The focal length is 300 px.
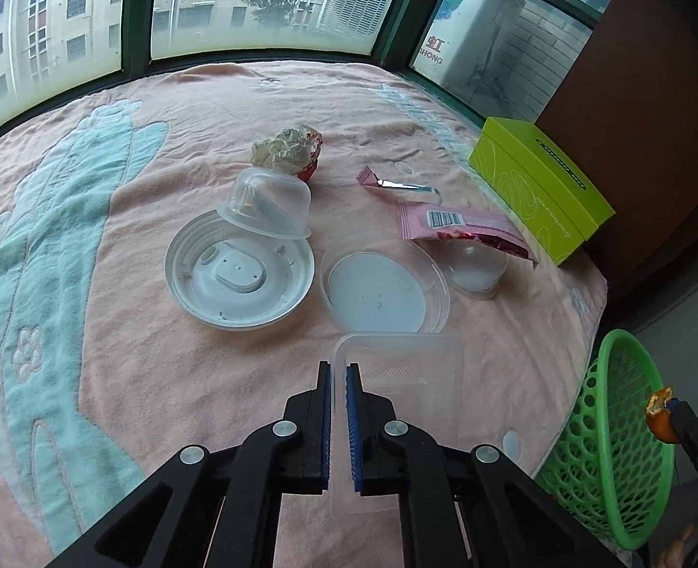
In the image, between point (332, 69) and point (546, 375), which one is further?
point (332, 69)

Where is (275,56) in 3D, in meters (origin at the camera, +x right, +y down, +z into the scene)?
(-0.148, -0.488, 0.480)

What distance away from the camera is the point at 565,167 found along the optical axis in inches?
12.34

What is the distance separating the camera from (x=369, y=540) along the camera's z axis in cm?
11.7

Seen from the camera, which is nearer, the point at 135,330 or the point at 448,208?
the point at 135,330

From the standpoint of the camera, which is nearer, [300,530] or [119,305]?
[300,530]

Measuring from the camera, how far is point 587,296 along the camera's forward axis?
316 mm

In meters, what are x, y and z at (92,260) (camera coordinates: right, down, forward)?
(-0.187, -0.020, 0.156)

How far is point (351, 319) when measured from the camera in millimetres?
194

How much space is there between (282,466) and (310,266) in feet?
0.453

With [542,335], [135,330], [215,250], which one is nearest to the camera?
[135,330]

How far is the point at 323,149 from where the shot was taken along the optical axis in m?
0.302

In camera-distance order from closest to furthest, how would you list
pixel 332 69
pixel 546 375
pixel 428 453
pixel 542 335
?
pixel 428 453, pixel 546 375, pixel 542 335, pixel 332 69

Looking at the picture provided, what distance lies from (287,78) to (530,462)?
600mm

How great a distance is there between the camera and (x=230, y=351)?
0.520 feet

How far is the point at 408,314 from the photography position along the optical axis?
0.209m

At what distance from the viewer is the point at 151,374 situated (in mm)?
135

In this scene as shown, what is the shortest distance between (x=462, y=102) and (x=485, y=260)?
0.588m

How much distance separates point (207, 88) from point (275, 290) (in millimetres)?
370

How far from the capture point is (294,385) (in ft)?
0.522

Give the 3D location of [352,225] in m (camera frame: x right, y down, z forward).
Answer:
(0.003, -0.048, 0.244)

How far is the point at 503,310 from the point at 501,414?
97 mm

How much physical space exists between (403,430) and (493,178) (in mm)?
404
